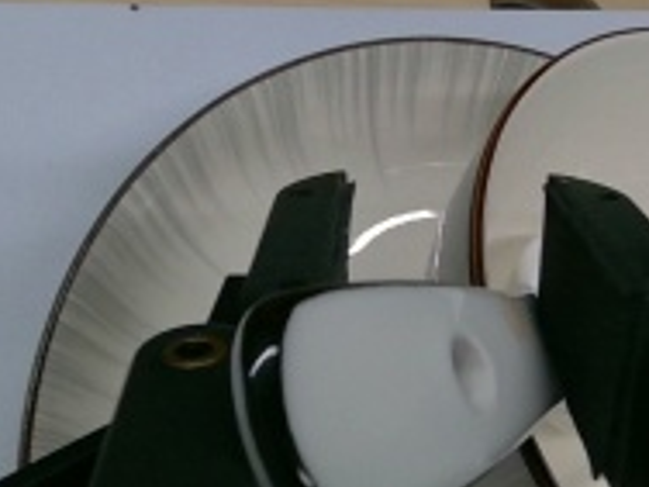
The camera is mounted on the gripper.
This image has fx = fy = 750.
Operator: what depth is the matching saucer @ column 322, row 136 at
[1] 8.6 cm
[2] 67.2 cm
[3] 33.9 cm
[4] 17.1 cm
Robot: 4
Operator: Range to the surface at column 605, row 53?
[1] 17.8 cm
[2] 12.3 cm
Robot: 2
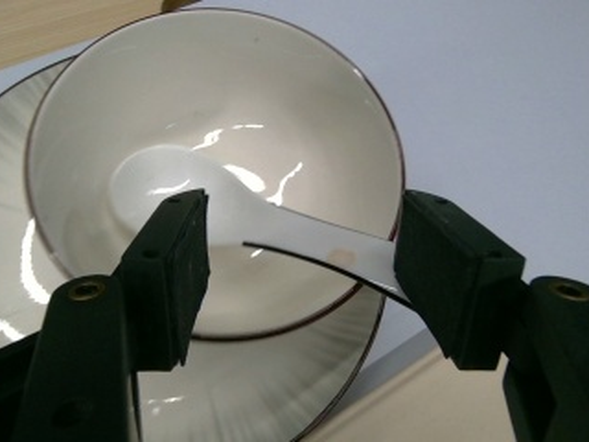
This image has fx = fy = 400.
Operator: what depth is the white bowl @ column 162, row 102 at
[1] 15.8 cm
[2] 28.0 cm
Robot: 1
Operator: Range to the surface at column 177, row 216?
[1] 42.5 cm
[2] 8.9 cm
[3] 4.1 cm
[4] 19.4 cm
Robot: 2
